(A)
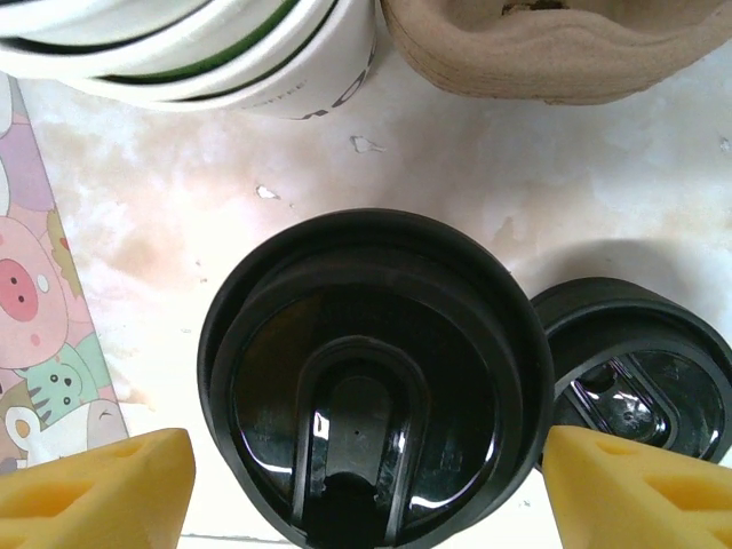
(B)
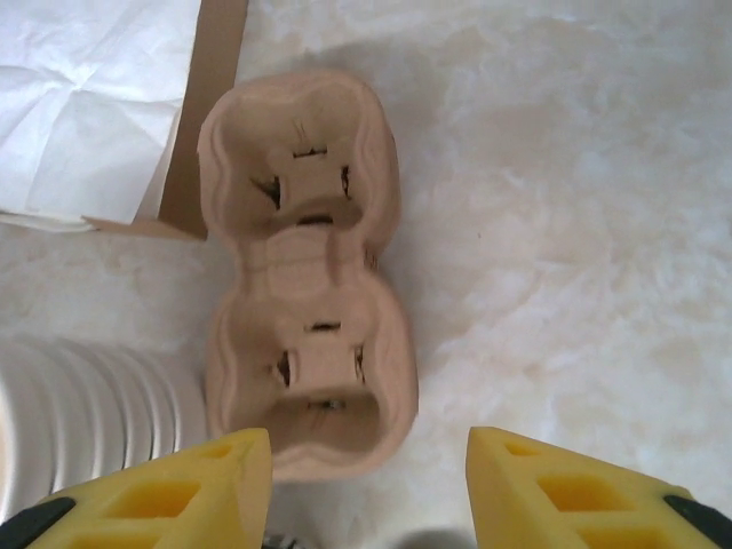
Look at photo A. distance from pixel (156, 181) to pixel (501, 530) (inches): 10
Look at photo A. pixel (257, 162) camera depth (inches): 8
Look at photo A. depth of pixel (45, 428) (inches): 8
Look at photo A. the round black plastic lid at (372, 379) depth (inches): 4
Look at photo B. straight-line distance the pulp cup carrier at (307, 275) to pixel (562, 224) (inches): 7
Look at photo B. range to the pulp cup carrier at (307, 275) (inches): 9
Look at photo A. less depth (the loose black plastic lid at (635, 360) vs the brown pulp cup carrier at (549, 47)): brown pulp cup carrier
